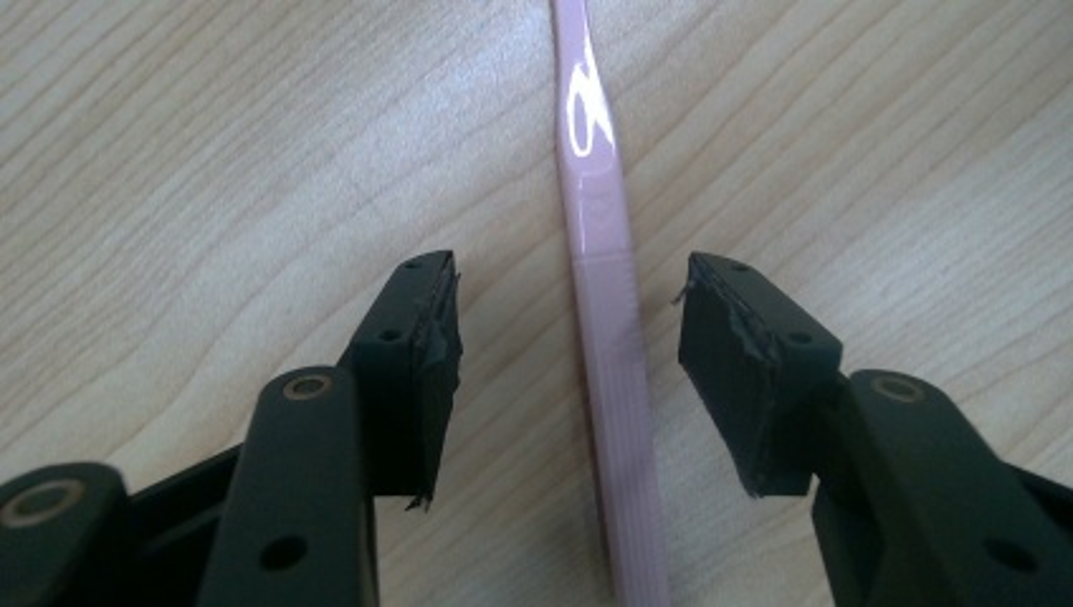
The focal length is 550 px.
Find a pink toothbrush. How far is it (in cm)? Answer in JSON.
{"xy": [590, 170], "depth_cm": 11.3}
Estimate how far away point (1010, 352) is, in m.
0.130
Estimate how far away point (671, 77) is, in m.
0.116
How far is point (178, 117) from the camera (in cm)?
11.1
